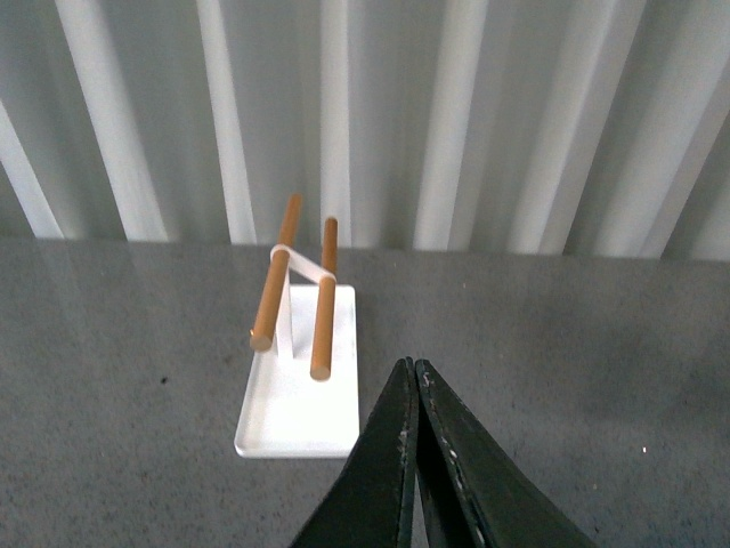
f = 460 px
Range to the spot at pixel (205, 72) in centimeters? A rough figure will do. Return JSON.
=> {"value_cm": 58}
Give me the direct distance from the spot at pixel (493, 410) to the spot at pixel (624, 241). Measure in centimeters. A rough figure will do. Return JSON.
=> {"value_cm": 43}
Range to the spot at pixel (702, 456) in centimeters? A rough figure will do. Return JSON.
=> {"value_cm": 42}
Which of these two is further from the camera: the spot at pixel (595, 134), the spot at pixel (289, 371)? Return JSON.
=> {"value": "spot at pixel (595, 134)"}
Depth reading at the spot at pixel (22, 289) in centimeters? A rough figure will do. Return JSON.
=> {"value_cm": 59}
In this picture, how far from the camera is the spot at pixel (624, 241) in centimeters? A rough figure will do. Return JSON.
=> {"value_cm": 71}
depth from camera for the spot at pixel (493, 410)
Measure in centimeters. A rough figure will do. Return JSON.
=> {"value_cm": 45}
